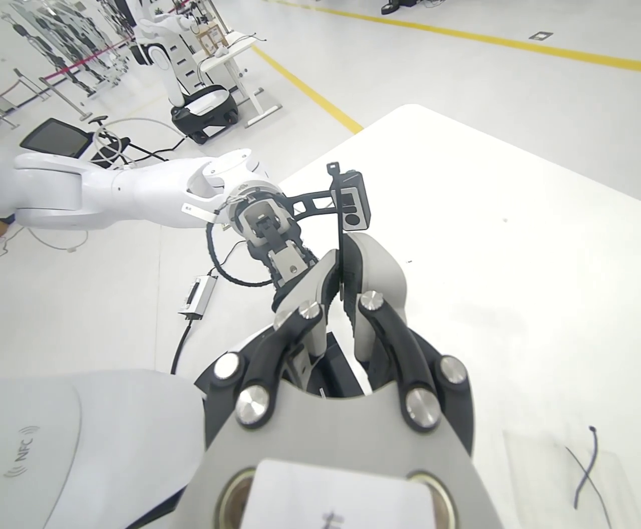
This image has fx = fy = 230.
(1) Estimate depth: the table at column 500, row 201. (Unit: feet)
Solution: 1.6 feet
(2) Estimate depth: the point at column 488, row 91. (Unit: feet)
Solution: 5.5 feet
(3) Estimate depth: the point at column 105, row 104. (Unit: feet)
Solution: 14.3 feet
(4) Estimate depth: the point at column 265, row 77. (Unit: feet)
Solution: 10.1 feet
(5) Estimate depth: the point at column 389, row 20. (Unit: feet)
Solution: 9.4 feet
